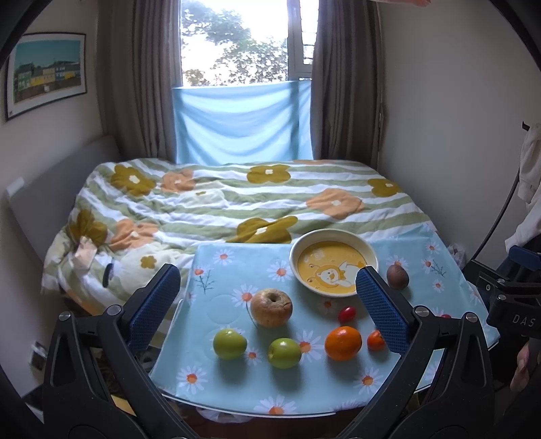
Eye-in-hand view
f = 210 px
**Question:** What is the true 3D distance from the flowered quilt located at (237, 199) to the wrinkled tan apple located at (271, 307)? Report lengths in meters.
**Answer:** ~0.799 m

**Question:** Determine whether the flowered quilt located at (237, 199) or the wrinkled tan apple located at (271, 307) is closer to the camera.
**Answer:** the wrinkled tan apple

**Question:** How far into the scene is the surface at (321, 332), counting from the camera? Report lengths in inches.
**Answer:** ~12.4 in

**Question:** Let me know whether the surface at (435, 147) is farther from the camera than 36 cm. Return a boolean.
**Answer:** true

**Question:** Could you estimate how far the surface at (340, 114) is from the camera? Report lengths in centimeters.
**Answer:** ~139.2 cm

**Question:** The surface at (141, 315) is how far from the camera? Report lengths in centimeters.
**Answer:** ~6.5 cm

